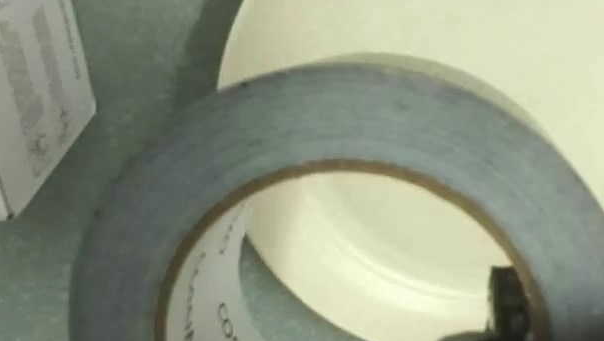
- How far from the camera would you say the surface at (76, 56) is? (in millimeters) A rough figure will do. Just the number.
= 341
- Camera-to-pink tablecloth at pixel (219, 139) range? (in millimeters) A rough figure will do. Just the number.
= No pink tablecloth visible.
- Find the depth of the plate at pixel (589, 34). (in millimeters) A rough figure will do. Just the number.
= 312
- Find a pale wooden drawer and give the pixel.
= Not visible.
